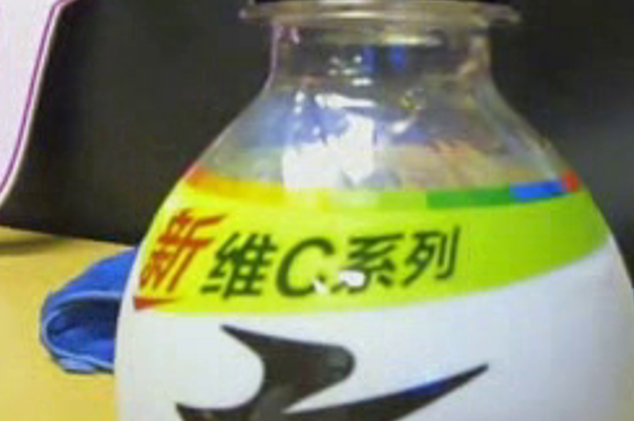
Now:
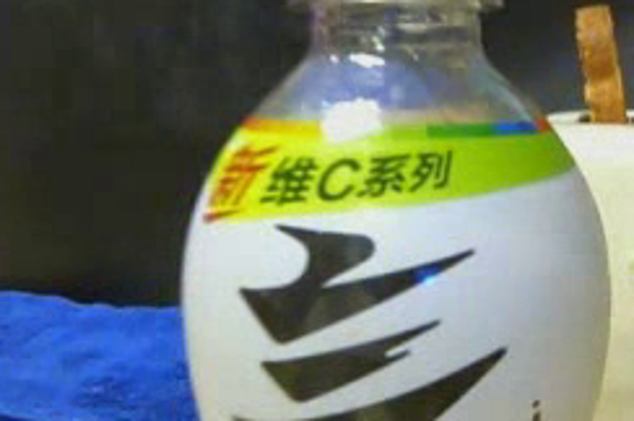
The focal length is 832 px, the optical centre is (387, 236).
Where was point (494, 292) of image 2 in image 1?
moved
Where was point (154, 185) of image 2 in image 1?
hidden
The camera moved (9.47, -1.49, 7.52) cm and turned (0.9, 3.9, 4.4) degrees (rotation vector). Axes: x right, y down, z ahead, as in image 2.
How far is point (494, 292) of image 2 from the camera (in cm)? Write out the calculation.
Same point in image 1: it moved, so can't triangulate
Estimated depth ≈ 9.1 cm
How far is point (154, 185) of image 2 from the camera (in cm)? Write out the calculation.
Same point in image 1: hidden, so can't triangulate
Estimated depth ≈ 57.9 cm
